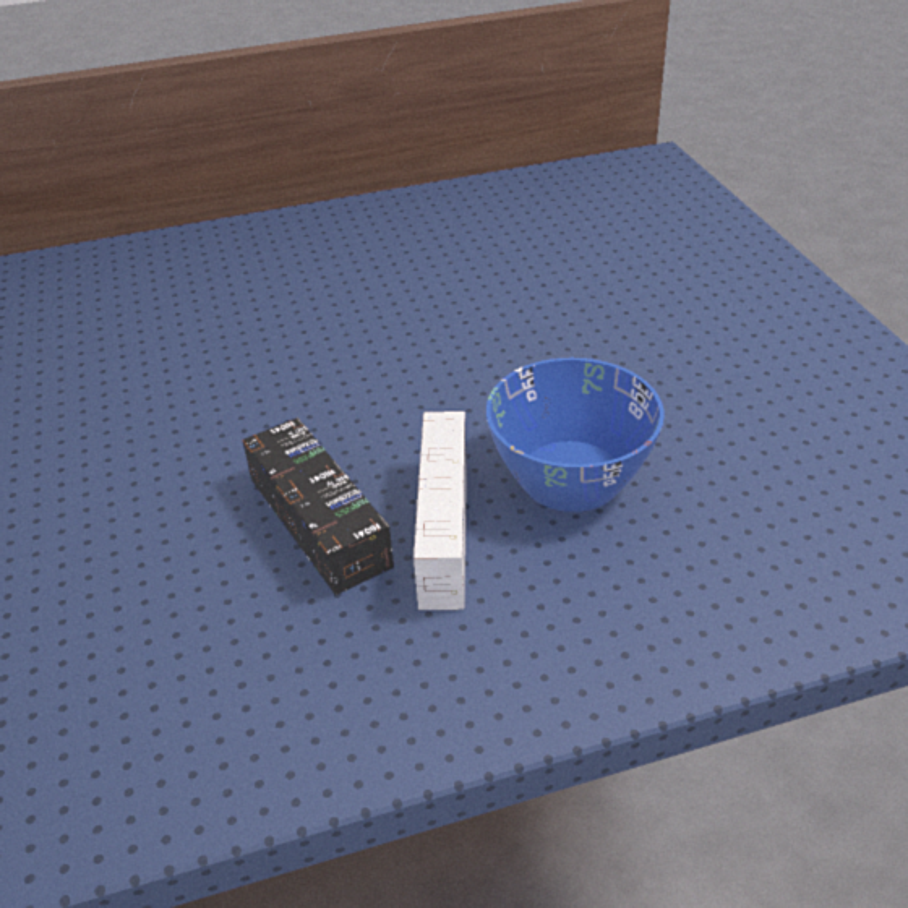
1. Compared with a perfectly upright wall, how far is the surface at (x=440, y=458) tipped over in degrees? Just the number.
90
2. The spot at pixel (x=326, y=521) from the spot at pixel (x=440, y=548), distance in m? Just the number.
0.072
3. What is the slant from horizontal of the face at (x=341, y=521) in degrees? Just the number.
0
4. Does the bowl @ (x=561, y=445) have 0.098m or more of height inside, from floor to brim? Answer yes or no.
No.
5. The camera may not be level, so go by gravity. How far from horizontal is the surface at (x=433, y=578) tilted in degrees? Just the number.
90
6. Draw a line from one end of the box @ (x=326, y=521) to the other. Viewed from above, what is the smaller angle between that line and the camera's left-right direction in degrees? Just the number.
58
